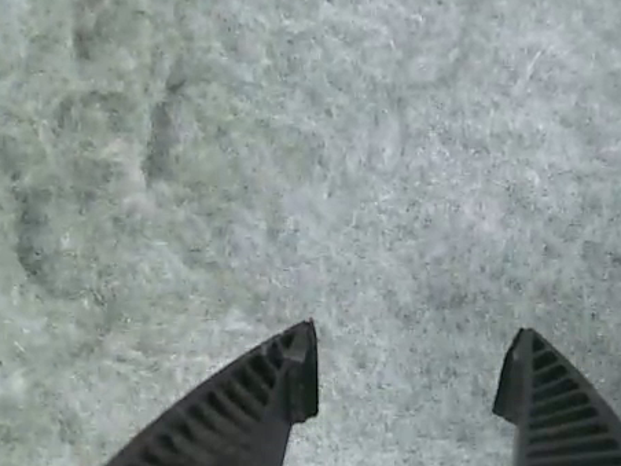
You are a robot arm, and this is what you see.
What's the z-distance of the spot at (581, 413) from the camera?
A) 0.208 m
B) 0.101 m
B) 0.101 m
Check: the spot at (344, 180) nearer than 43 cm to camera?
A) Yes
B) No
A) Yes
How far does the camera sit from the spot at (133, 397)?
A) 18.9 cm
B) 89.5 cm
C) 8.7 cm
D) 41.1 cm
A) 18.9 cm
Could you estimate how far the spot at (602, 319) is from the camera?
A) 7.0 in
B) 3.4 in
A) 7.0 in
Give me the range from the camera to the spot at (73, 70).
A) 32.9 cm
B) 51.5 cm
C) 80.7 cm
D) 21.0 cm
D) 21.0 cm
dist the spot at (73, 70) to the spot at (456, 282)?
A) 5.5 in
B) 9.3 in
A) 5.5 in
